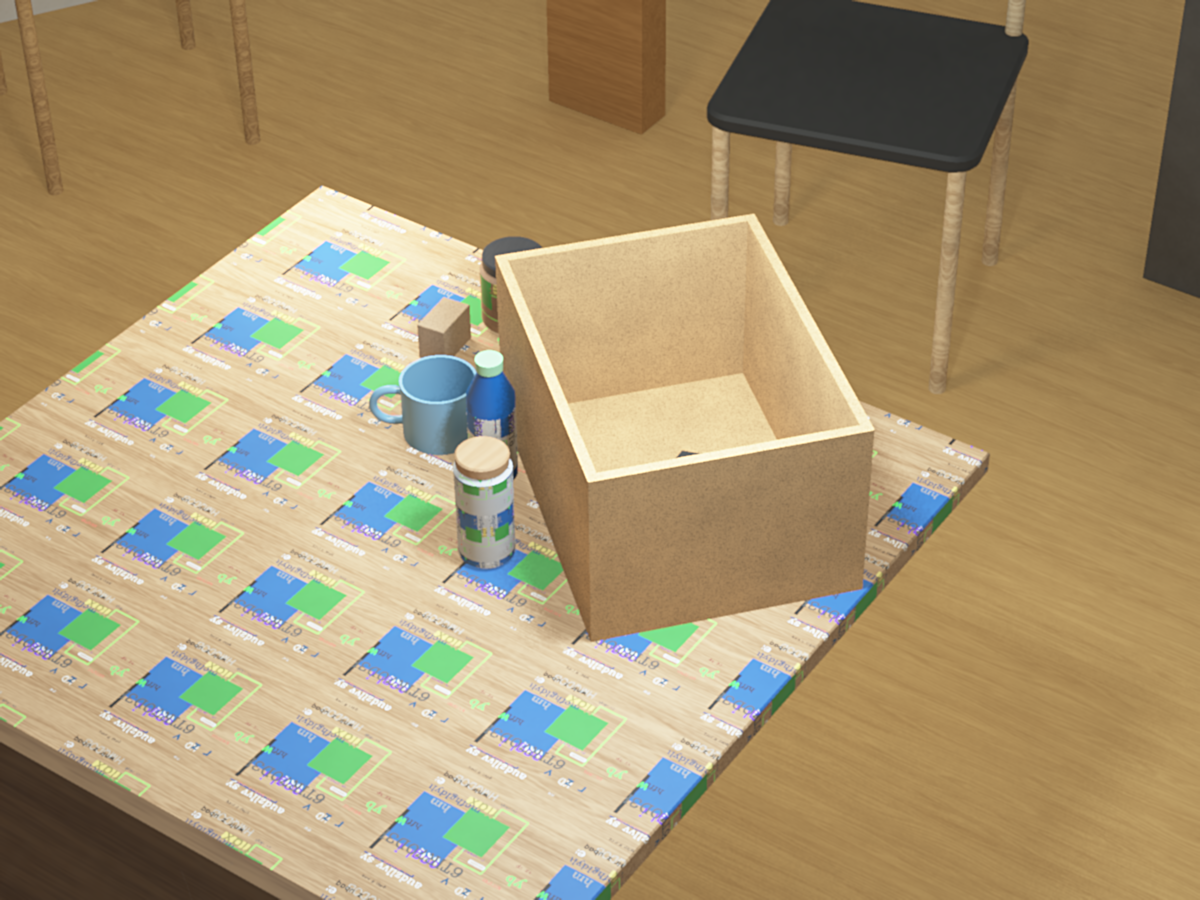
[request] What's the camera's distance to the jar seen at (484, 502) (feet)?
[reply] 8.9
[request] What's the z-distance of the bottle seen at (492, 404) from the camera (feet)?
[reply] 9.2
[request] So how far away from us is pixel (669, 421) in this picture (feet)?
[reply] 9.7
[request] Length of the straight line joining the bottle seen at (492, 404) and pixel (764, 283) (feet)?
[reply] 1.1
